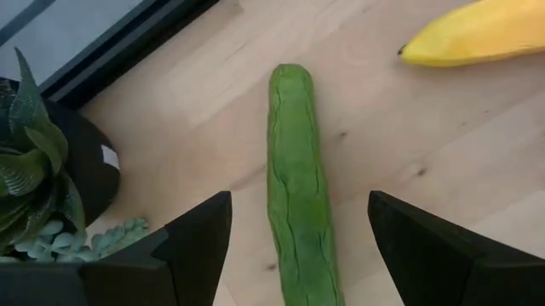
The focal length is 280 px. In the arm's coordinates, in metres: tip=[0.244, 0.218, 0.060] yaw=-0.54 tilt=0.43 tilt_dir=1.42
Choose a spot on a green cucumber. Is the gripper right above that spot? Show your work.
Green cucumber: at (298, 195)
Where the gripper would land: (305, 195)
Offset right in the image ≈ -0.004 m
Offset up in the image ≈ 0.000 m
Image right, in the arm's axes = (cos(yaw), sin(yaw)) = (cos(-0.54), sin(-0.54)) = (0.858, -0.514)
Image up, in the arm's axes = (-sin(yaw), cos(yaw)) = (0.514, 0.858)
Move = offset right * image right + offset up * image up = -0.004 * (0.858, -0.514) + 0.000 * (0.514, 0.858) = (-0.003, 0.002) m
Goal = tip + move = (0.244, 0.218) + (-0.003, 0.002) = (0.241, 0.220) m
Distance to move = sqrt((-0.003)^2 + 0.002^2) = 0.004 m
Lined up (within 0.02 m)? 0.004 < 0.02, so yes
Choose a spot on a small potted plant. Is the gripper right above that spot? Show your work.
Small potted plant: at (43, 171)
Where the gripper would land: (305, 195)
Offset right in the image ≈ -0.120 m
Offset up in the image ≈ 0.013 m
Image right, in the arm's axes = (cos(yaw), sin(yaw)) = (cos(-0.54), sin(-0.54)) = (0.858, -0.514)
Image up, in the arm's axes = (-sin(yaw), cos(yaw)) = (0.514, 0.858)
Move = offset right * image right + offset up * image up = -0.120 * (0.858, -0.514) + 0.013 * (0.514, 0.858) = (-0.096, 0.073) m
Goal = tip + move = (0.244, 0.218) + (-0.096, 0.073) = (0.148, 0.291) m
Distance to move = sqrt((-0.096)^2 + 0.073^2) = 0.121 m
Lined up (within 0.02 m)? 0.121 >= 0.02, so no
